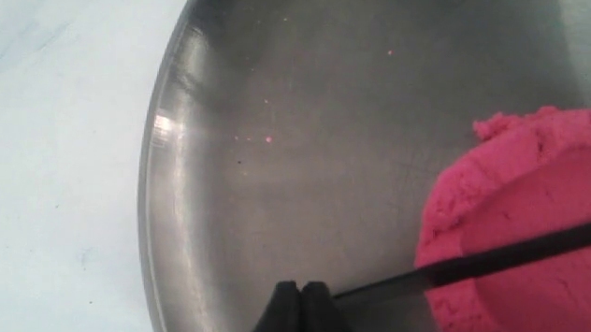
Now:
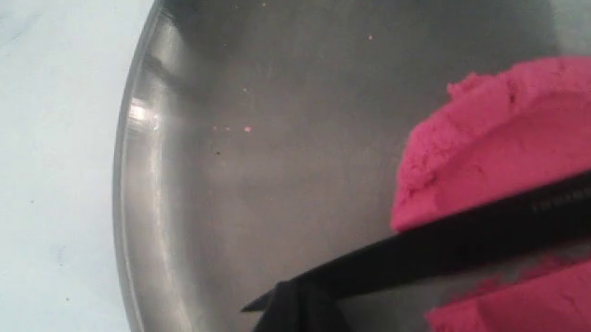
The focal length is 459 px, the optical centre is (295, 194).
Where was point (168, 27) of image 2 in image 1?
[193, 40]
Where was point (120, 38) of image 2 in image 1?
[145, 50]
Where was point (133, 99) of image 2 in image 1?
[158, 109]
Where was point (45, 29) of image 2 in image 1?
[71, 40]
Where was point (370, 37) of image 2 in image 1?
[389, 53]
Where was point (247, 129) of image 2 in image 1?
[268, 139]
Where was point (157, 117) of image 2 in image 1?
[181, 127]
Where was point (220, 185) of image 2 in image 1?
[241, 194]
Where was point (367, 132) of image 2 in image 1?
[386, 144]
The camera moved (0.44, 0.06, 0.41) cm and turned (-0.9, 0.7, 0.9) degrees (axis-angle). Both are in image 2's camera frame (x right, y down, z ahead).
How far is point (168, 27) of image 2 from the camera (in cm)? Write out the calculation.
In image 1: (193, 40)
Lens distortion: small
Corrected for the turn = (193, 40) rotated by (0.9, -0.7, -0.9) degrees = (184, 33)
Shift in x = 184 − 168 = 16 px
Pixels from centre = 184 − 295 = -111 px
Depth = (focal length × move right − pixels from centre × move ahead) ÷ shift = (459 × 0.44 − (-111) × 0.41) ÷ 16 = (201.96 − (-45.51)) ÷ 16 = 247.47 ÷ 16 = 15.5 cm
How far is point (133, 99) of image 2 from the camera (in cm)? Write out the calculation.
In image 1: (158, 109)
Lens distortion: small
Corrected for the turn = (158, 109) rotated by (0.9, -0.7, -0.9) degrees = (150, 103)
Shift in x = 150 − 133 = 17 px
Pixels from centre = 150 − 295 = -145 px
Depth = (focal length × move right − pixels from centre × move ahead) ÷ shift = (459 × 0.44 − (-145) × 0.41) ÷ 17 = (201.96 − (-59.45)) ÷ 17 = 261.41 ÷ 17 = 15.4 cm
